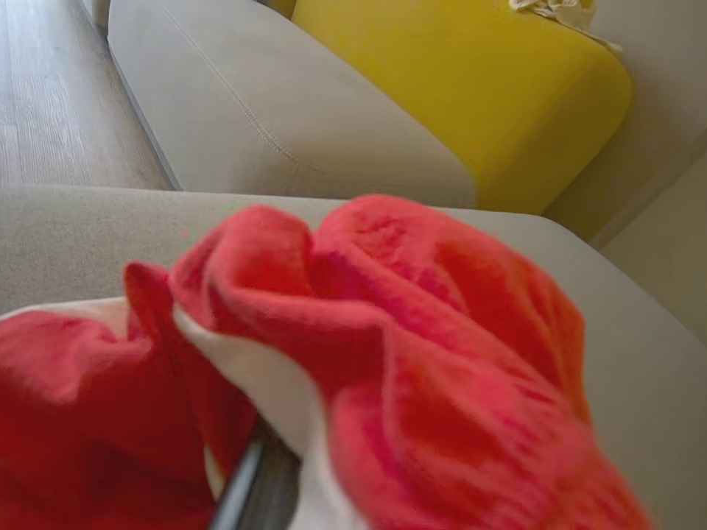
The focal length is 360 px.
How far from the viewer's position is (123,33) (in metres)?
0.907

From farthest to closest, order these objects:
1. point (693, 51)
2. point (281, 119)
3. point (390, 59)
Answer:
point (390, 59)
point (693, 51)
point (281, 119)

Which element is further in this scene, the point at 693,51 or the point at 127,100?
the point at 127,100

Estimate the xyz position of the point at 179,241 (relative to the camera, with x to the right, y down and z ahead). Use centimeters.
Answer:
(-12.6, -1.6, 25.7)

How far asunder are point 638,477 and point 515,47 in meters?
0.754

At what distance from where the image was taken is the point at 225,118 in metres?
0.571

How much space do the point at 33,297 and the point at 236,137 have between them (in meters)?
0.426

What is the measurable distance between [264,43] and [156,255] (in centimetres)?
72.5

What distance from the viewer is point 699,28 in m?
0.729

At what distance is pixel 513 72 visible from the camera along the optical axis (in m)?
0.740

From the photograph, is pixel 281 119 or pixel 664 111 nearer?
pixel 281 119

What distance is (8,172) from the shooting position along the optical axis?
0.685m

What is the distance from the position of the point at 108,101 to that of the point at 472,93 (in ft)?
3.288

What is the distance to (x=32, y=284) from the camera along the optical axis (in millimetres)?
190

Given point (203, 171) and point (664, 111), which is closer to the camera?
point (203, 171)

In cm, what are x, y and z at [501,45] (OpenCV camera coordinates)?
(29.9, -44.4, 75.2)

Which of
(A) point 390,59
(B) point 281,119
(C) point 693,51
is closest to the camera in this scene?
(B) point 281,119

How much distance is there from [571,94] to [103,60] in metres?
1.402

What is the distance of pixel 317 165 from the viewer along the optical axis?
50.8 cm

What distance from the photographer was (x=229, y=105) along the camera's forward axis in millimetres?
571

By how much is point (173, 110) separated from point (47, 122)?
427 mm

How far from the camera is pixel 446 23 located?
0.832 metres

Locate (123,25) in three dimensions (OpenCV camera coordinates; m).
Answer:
(-0.609, -0.638, 0.911)
